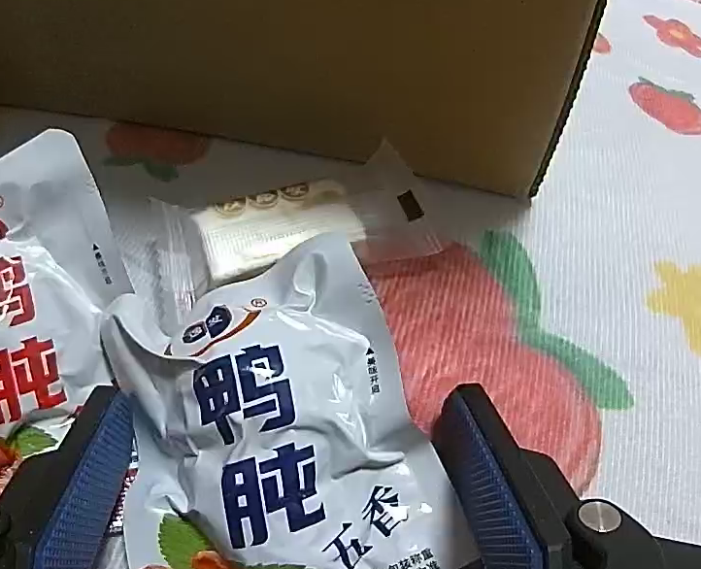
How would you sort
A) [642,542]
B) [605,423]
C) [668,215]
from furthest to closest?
[668,215] → [605,423] → [642,542]

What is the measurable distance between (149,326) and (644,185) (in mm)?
154

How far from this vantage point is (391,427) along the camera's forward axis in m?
0.112

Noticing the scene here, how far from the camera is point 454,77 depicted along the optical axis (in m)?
0.138

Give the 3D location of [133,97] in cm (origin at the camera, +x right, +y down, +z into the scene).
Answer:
(-6.5, -5.6, 16.5)

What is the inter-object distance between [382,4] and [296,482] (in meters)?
0.102

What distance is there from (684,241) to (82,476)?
17.0 cm

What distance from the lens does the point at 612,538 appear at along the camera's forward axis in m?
0.075

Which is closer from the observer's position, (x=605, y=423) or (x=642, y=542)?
(x=642, y=542)

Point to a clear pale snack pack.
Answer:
(291,227)

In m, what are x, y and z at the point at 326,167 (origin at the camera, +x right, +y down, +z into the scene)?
(-0.007, -0.034, 0.170)

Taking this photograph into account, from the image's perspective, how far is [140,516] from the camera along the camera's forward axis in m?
0.103

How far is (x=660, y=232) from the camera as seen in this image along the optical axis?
16.4cm

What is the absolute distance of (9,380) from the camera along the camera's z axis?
11.0 centimetres

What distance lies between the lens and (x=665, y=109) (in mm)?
202

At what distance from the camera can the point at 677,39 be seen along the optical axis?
24.0 cm

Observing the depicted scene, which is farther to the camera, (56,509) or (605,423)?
(605,423)

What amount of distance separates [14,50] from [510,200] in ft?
0.523
